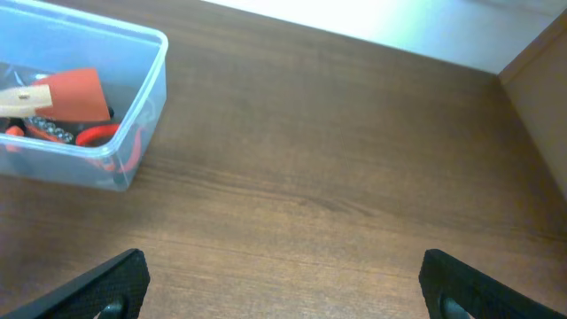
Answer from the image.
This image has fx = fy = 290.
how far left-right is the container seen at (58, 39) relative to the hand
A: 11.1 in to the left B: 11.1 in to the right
A

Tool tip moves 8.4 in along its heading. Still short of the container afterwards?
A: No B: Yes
B

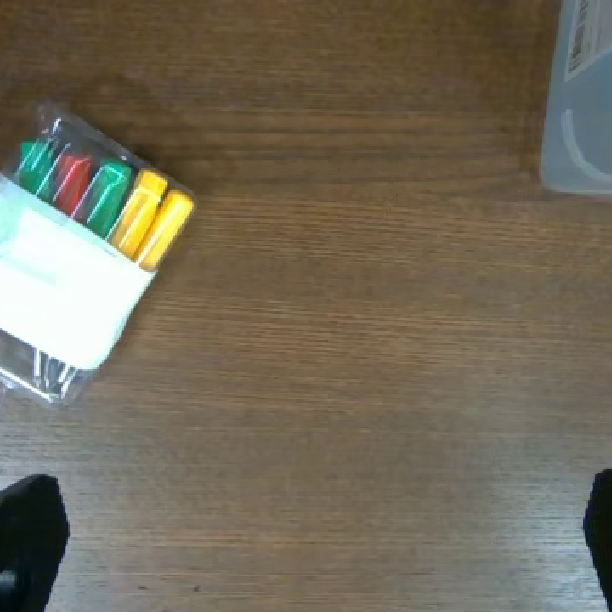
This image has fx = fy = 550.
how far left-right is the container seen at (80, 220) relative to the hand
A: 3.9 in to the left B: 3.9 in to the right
A

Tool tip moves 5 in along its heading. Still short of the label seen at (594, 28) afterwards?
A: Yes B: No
A

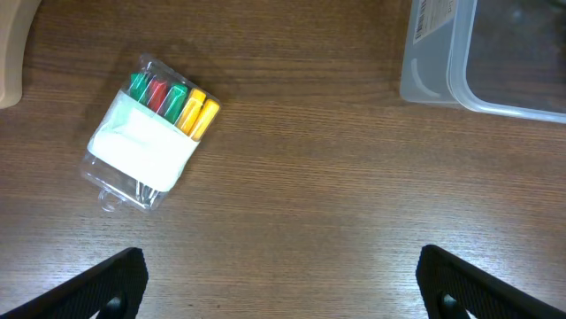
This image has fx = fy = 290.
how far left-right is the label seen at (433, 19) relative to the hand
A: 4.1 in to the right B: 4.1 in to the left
A

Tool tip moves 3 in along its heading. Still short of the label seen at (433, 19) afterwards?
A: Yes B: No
A

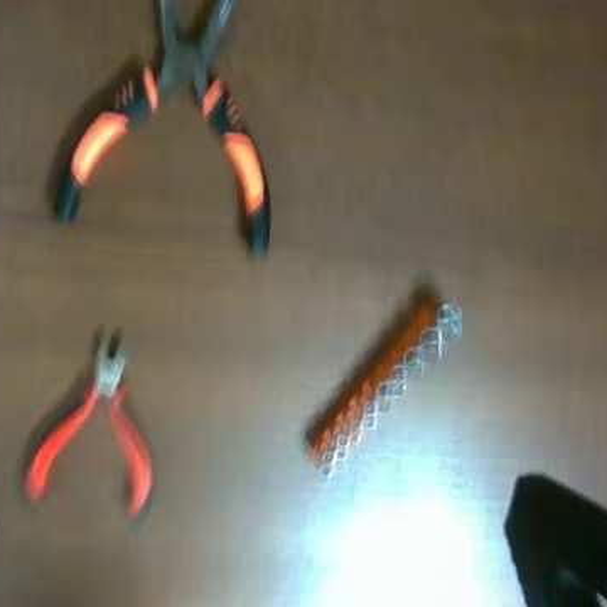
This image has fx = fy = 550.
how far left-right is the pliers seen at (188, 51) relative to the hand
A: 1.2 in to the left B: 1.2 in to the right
A

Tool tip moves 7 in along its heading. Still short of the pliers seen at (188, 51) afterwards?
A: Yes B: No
A

